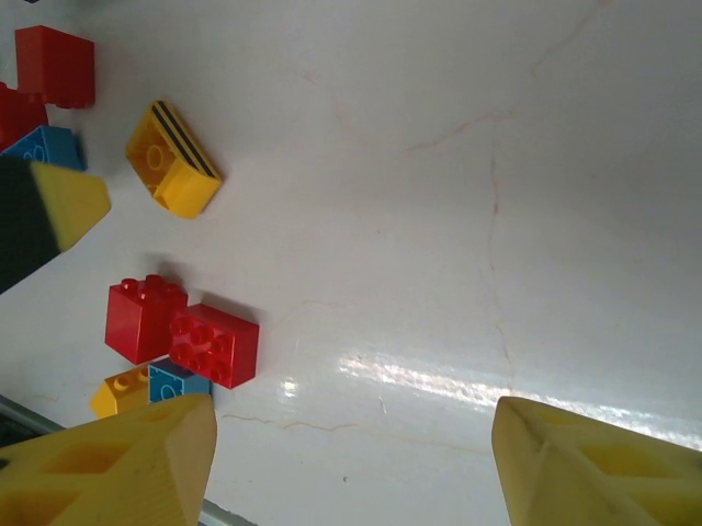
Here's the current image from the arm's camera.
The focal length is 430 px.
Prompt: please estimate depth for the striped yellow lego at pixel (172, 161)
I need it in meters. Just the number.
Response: 0.230

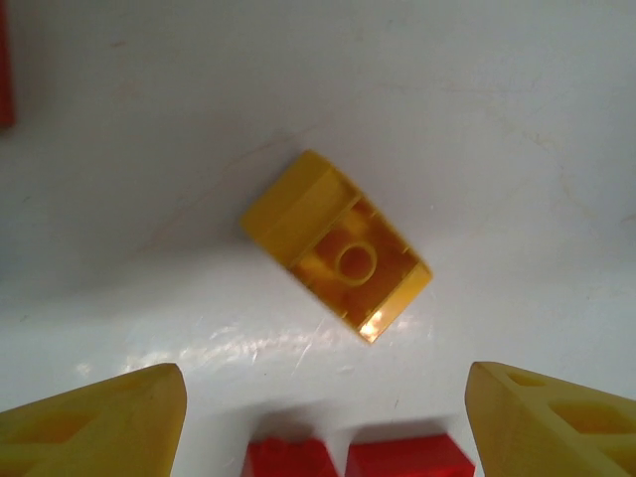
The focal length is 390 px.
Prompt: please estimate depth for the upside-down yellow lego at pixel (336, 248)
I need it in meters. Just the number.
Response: 0.116

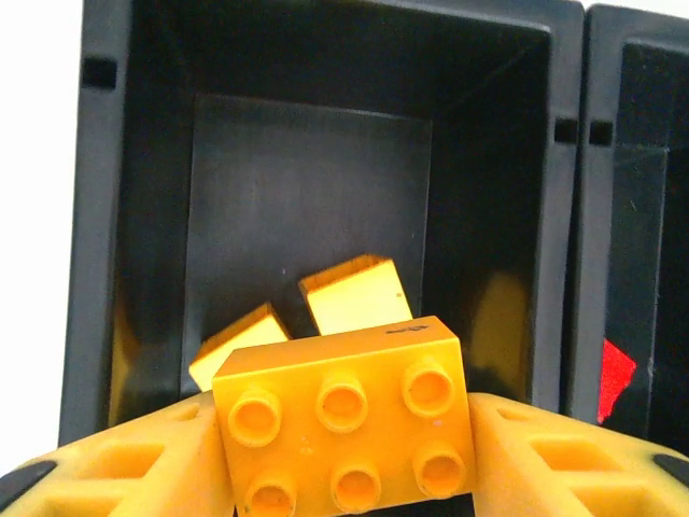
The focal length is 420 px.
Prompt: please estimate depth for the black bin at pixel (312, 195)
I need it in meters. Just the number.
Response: 0.173

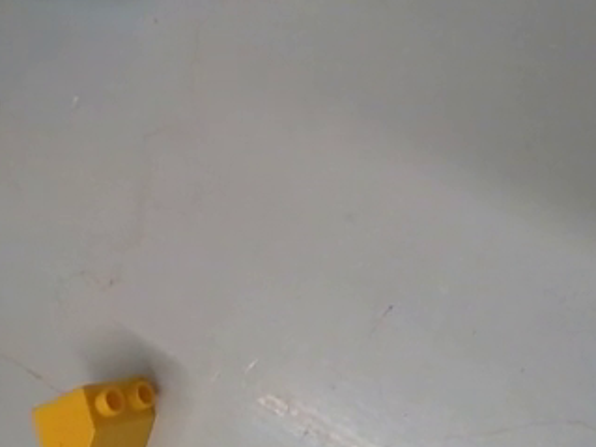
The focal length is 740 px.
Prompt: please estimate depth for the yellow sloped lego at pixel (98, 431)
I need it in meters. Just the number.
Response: 0.233

